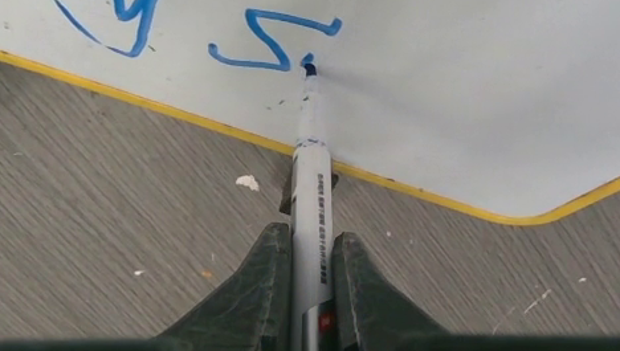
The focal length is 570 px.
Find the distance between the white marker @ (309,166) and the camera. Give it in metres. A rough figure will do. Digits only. 0.15
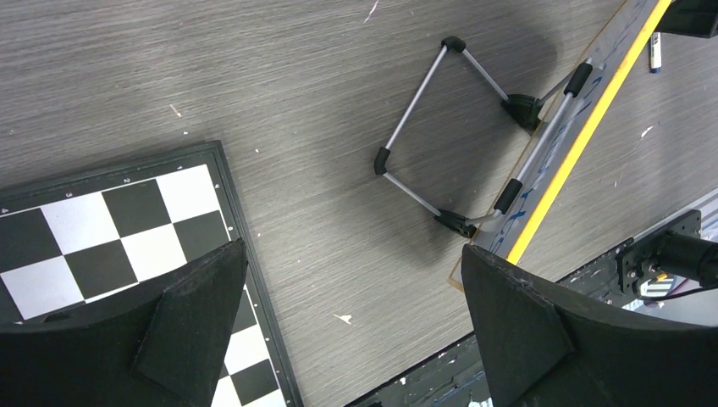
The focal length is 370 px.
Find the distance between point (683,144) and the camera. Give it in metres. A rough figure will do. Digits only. 0.56
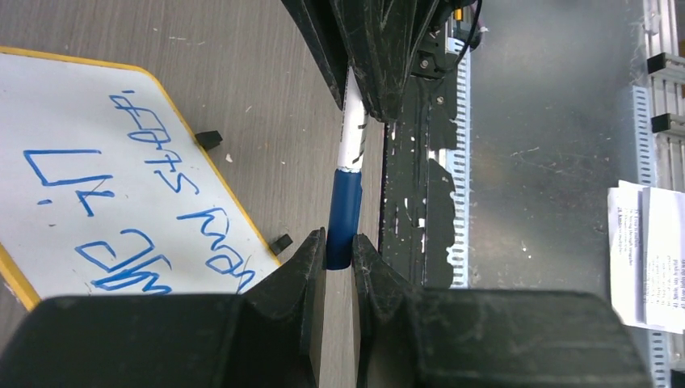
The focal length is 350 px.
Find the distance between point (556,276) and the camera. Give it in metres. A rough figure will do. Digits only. 0.52
